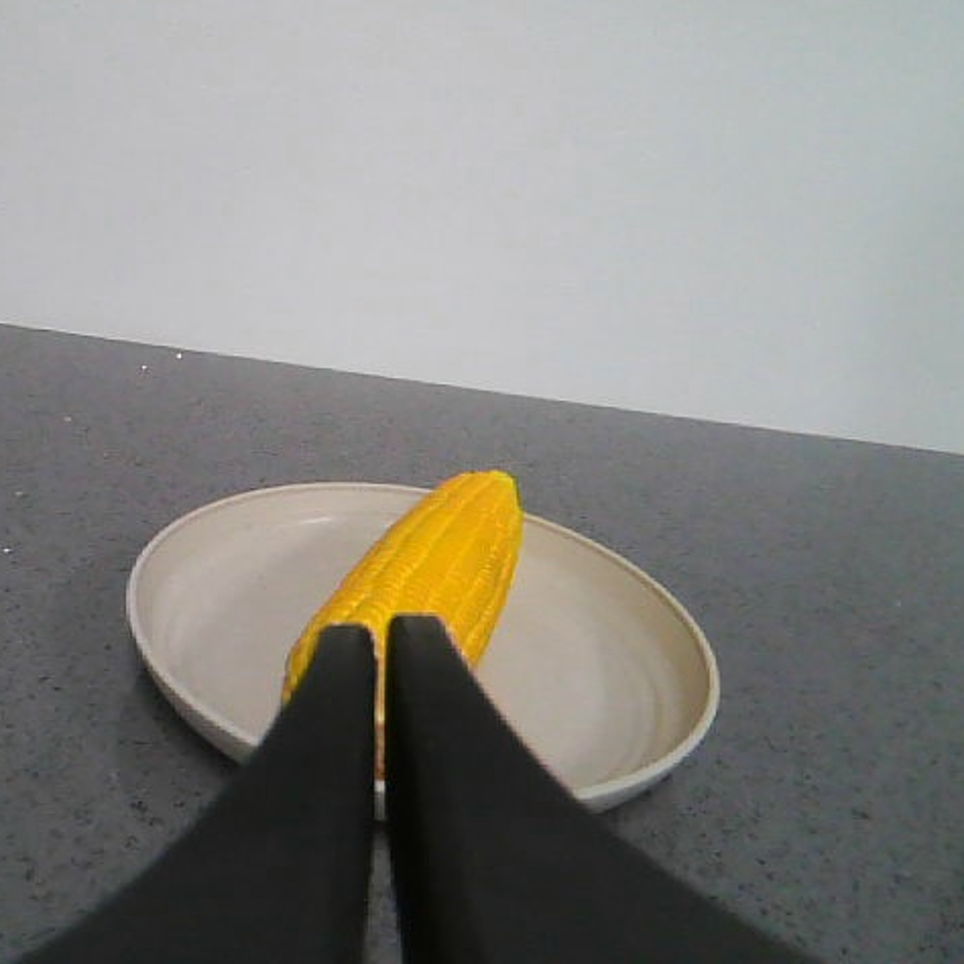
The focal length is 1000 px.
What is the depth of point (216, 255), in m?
0.674
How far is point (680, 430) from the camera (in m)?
0.636
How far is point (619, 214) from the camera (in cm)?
65.4
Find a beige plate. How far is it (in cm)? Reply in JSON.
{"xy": [623, 661], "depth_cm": 35.8}
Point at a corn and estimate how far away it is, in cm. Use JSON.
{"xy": [430, 568], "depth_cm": 32.8}
